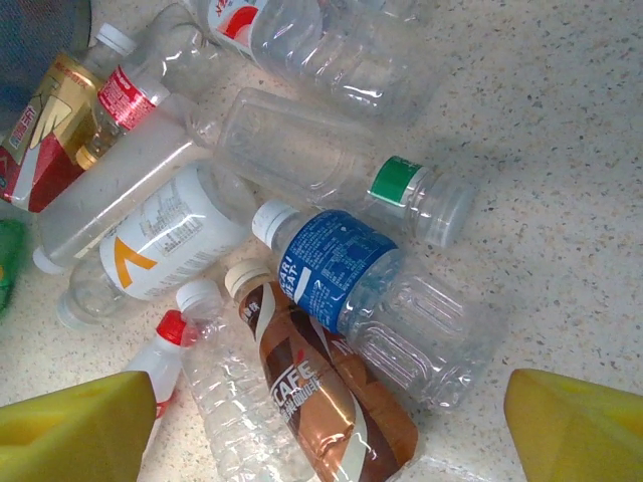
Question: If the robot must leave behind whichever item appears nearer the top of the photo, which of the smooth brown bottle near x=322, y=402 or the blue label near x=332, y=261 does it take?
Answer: the smooth brown bottle

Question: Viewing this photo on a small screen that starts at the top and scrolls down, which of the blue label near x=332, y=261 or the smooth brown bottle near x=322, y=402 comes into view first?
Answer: the blue label

